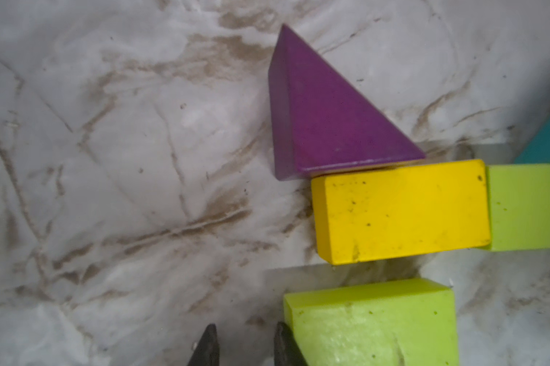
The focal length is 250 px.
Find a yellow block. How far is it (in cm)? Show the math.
Position in the image: (408, 211)
Opposite edges: (315, 221), (487, 202)
Size in pixels = sqrt((487 - 315)^2 + (221 - 202)^2) = 173 px
Physical size ≈ 6.2 cm
Distance = focal length * physical size / size in pixels = 250 * 6.2 / 173 = 9.0 cm
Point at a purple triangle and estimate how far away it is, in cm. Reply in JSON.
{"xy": [333, 133], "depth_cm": 7.1}
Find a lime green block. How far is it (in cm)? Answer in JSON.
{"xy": [374, 335], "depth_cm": 8.6}
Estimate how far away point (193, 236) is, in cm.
9.7
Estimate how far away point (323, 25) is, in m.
0.101
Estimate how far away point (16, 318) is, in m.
0.093
